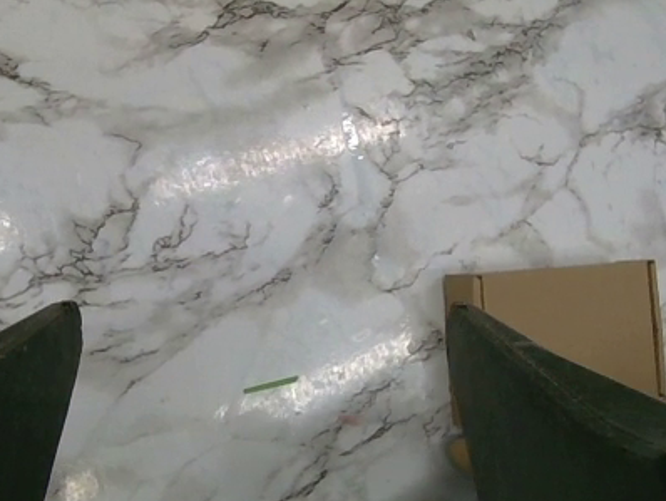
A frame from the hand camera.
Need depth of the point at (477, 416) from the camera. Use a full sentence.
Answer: The point at (477, 416) lies at roughly 13.0 centimeters from the camera.
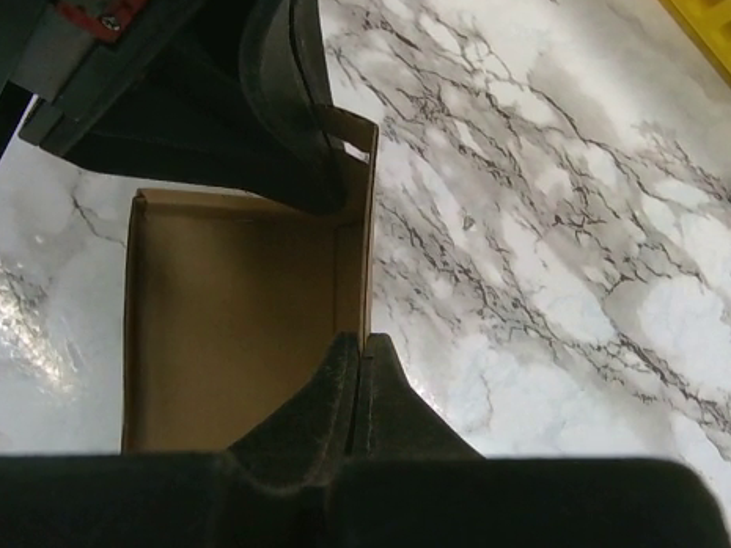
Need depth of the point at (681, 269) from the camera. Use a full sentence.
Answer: The point at (681, 269) lies at roughly 28.7 centimeters from the camera.
